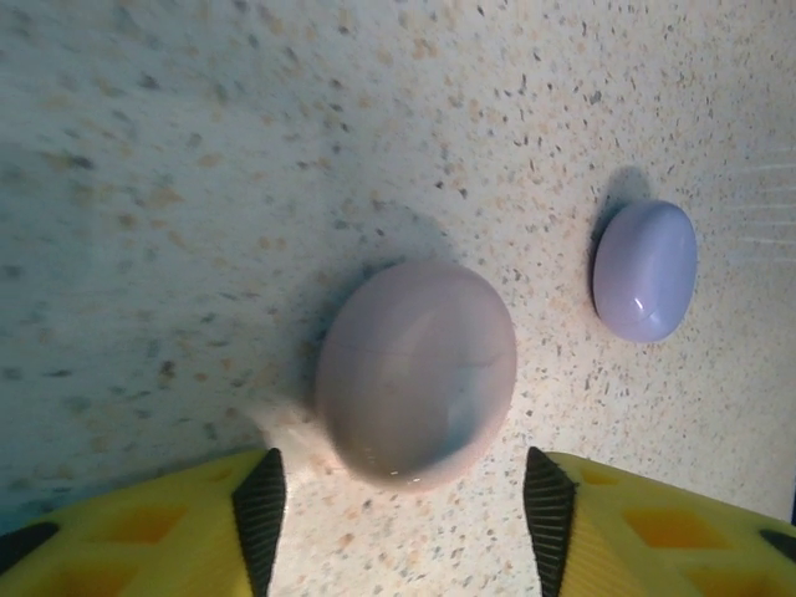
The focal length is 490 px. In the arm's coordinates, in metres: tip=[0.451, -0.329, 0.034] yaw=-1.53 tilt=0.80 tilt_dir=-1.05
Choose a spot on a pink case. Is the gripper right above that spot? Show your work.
Pink case: pixel (417, 374)
Spot straight below the gripper: (404, 475)
Error right in the picture ≈ 0.002 m
Error up in the picture ≈ 0.021 m
Picture right, in the arm's axes = (cos(yaw), sin(yaw)) = (cos(-1.53), sin(-1.53)) = (0.041, -0.999)
Picture up, in the arm's axes = (-sin(yaw), cos(yaw)) = (0.999, 0.041)
Move = error right * picture right + error up * picture up = 0.002 * (0.041, -0.999) + 0.021 * (0.999, 0.041) = (0.021, -0.001) m
Goal = tip + move = (0.451, -0.329) + (0.021, -0.001) = (0.472, -0.330) m
Length of the move = sqrt(0.021^2 + (-0.001)^2) = 0.021 m
Lined up (within 0.02 m)? 0.021 >= 0.02, so no
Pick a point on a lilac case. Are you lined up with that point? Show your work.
Lilac case: pixel (646, 269)
Spot straight below the gripper: (404, 475)
Error right in the picture ≈ 0.100 m
Error up in the picture ≈ 0.035 m
Picture right, in the arm's axes = (cos(yaw), sin(yaw)) = (cos(-1.53), sin(-1.53)) = (0.041, -0.999)
Picture up, in the arm's axes = (-sin(yaw), cos(yaw)) = (0.999, 0.041)
Move = error right * picture right + error up * picture up = 0.100 * (0.041, -0.999) + 0.035 * (0.999, 0.041) = (0.039, -0.098) m
Goal = tip + move = (0.451, -0.329) + (0.039, -0.098) = (0.490, -0.427) m
Length of the move = sqrt(0.039^2 + (-0.098)^2) = 0.105 m
Lined up (within 0.02 m)? 0.105 >= 0.02, so no
